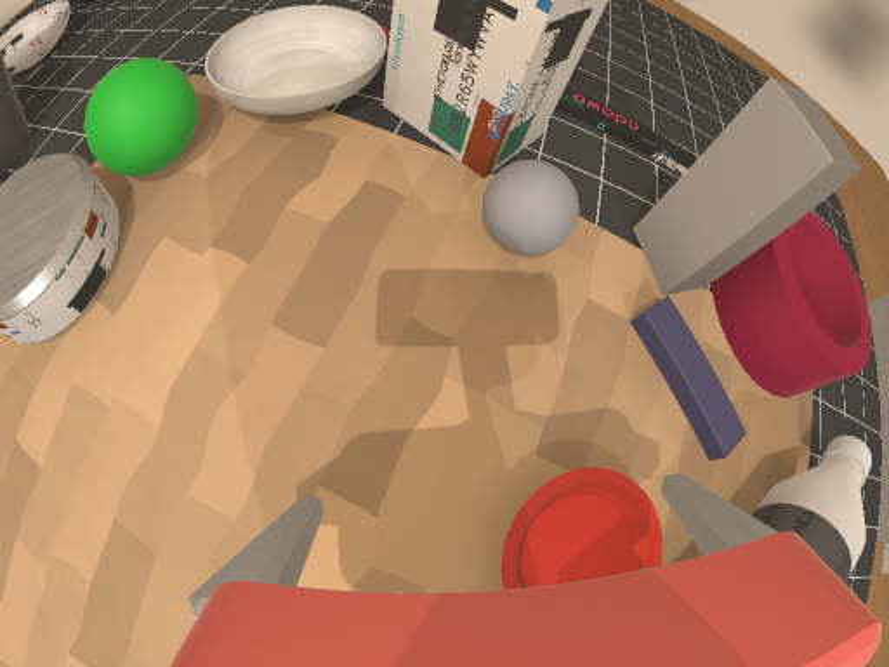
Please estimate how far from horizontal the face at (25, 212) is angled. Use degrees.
approximately 0 deg

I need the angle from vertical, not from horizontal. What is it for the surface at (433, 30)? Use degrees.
approximately 0 deg

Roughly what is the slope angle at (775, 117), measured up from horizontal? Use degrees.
approximately 90 deg

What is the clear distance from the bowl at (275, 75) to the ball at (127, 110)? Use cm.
approximately 1.0 cm

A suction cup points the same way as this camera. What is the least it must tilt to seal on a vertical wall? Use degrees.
approximately 68 deg

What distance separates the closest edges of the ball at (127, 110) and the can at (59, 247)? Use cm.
approximately 0.5 cm

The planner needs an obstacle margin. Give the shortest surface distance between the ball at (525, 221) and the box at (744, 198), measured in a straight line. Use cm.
approximately 4.7 cm

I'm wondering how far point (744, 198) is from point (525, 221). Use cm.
approximately 8.9 cm

